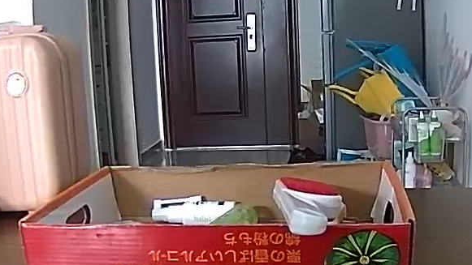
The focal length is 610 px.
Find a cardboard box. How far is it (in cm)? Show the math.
Location: (83, 245)
Opposite edges: (21, 233), (413, 233)
Apparent size = 413 - 21 = 392 px
Physical size ≈ 32.5 cm
Depth = focal length × physical size / apparent size = 610 × 32.5 / 392 = 50.6 cm
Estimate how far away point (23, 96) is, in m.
0.71
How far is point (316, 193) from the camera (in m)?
0.54
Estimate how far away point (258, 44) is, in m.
4.90
